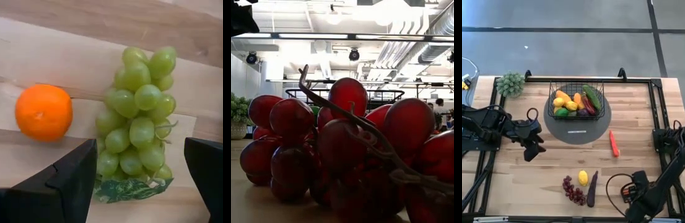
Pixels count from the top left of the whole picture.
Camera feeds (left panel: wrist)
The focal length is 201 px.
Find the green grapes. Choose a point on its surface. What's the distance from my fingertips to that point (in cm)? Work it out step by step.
Where the fingertips would meet: at (142, 146), depth ≈ 10.9 cm
Green grapes: at (138, 124), depth ≈ 14.9 cm
Forward = object depth - fingertip depth = 14.9 - 10.9 = 4.0 cm
Right of the fingertips ≈ 0.1 cm
Down from the fingertips ≈ -0.9 cm
Straight-line distance = sqrt(forward^2 + right^2 + down^2) = sqrt(4.0^2 + 0.1^2 + (-0.9)^2) = 4.1 cm
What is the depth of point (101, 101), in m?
0.18
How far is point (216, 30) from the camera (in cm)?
19.7
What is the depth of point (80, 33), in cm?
16.8
